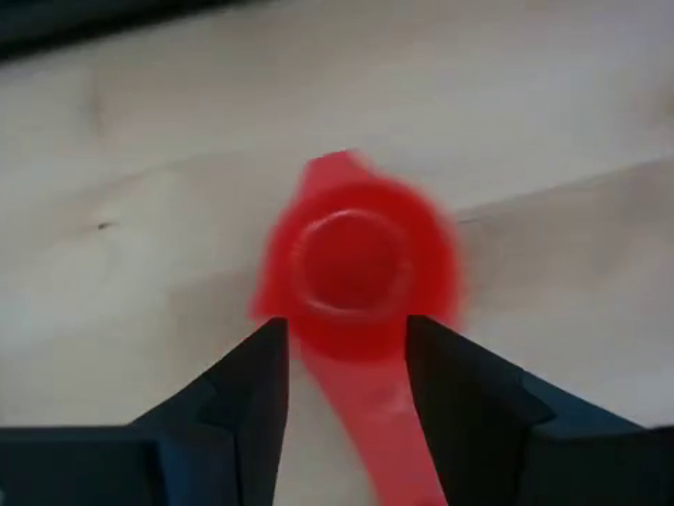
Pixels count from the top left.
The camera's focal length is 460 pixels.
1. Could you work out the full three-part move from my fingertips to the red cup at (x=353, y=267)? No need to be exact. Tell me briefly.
6mm to the right, 0mm up and 46mm forward, gripper frame.
